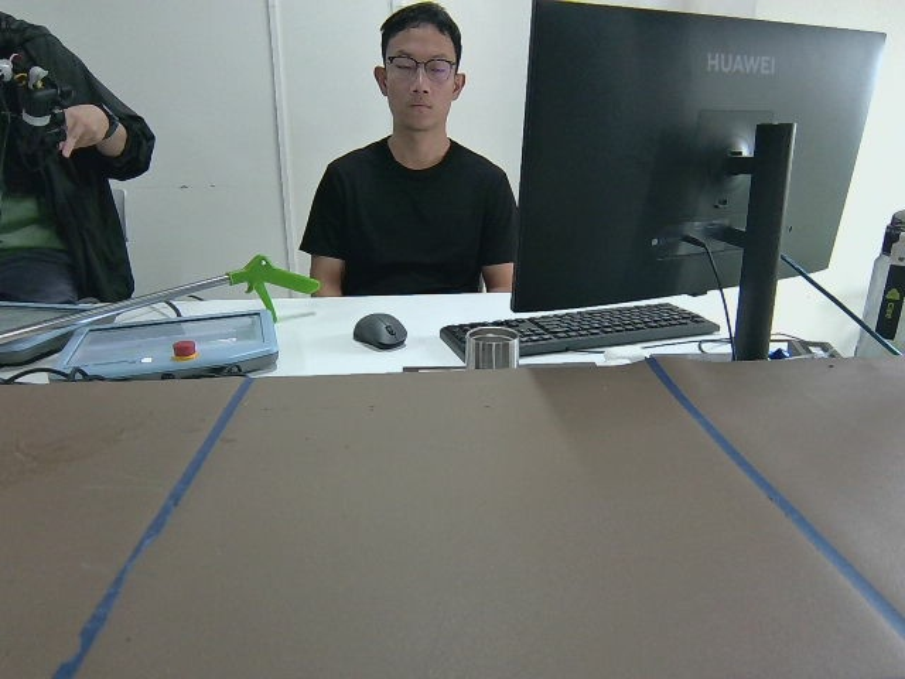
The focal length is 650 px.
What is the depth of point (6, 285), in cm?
141.1
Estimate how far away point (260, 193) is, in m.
2.440
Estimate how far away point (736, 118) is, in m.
0.747
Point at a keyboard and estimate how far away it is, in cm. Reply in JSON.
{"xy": [588, 328], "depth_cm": 104.9}
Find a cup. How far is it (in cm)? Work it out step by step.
Location: (491, 347)
Edges: (465, 347), (518, 347)
Apparent size = 518 - 465 = 53 px
Actual size ~ 5.6 cm
Depth = focal length * actual size / apparent size = 650 * 5.6 / 53 = 68.7 cm
